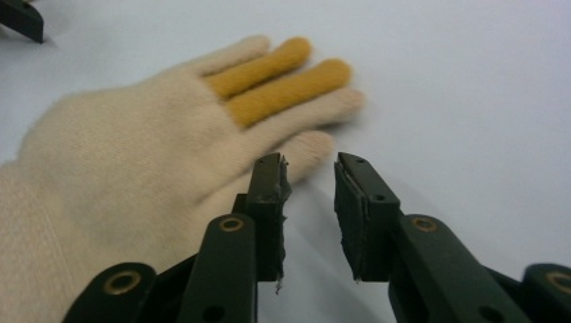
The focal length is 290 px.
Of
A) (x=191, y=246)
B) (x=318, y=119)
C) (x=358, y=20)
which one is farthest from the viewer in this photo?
(x=358, y=20)

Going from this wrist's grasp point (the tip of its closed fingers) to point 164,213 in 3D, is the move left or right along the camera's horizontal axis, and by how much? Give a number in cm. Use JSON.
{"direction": "left", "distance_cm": 5.4}

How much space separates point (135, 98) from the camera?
15.6cm

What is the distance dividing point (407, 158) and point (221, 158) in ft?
0.272

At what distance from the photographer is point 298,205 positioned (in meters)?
0.126

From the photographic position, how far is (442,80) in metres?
0.153

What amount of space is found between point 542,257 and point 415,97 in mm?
85

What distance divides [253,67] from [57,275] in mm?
125

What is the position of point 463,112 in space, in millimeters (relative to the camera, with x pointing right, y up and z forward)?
(88, 24, 142)

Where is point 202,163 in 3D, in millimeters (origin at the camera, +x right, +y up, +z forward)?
(-36, -1, 129)

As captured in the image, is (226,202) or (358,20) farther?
(358,20)

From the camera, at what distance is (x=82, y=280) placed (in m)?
0.098

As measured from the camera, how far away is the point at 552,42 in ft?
0.529

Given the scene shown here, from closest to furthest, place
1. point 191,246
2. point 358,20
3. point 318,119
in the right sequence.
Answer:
point 191,246, point 318,119, point 358,20

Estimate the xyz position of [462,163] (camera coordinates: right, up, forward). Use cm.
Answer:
(7.8, -0.1, 12.8)

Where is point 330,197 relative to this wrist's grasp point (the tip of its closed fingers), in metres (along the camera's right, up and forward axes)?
(0.011, -0.007, 0.015)

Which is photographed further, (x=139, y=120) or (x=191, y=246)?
(x=139, y=120)

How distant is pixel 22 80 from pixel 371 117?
0.691 ft

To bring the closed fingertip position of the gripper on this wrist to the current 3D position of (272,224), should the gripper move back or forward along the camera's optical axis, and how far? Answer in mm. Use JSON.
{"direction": "back", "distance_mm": 37}

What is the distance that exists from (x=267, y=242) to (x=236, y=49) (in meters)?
0.128

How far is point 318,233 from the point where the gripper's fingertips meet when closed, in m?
0.022

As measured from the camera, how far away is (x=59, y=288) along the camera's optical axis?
0.097 meters

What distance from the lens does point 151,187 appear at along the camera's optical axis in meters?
0.131

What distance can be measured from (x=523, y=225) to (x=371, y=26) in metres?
0.134

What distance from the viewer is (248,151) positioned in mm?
129

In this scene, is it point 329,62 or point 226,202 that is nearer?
point 226,202

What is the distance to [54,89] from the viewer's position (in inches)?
6.86
